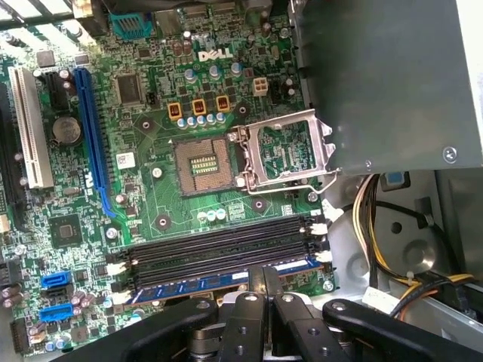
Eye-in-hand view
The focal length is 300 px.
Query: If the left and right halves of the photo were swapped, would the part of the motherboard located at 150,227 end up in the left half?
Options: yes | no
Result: no
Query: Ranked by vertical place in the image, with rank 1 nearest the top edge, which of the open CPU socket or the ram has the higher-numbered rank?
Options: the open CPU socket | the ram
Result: the ram
